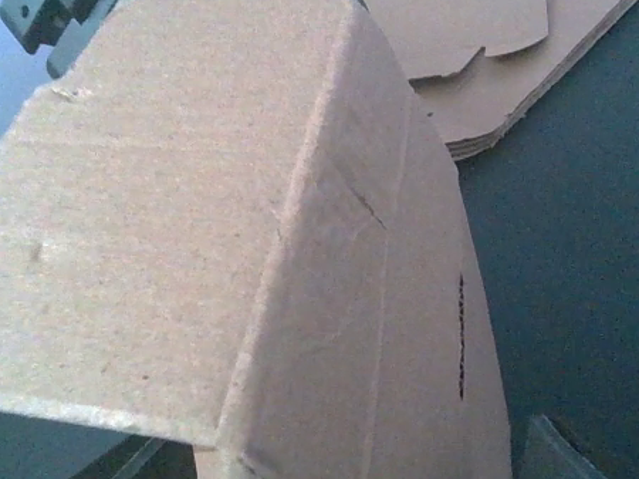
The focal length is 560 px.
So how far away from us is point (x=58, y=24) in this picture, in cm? about 15.0 centimetres
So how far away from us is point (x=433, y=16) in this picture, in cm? about 50.2 centimetres
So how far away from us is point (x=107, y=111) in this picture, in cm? about 9.0 centimetres
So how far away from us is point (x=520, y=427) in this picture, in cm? about 27.0 centimetres
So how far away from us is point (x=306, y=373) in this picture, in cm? about 6.8 centimetres
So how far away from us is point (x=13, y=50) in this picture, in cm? about 66.2 centimetres
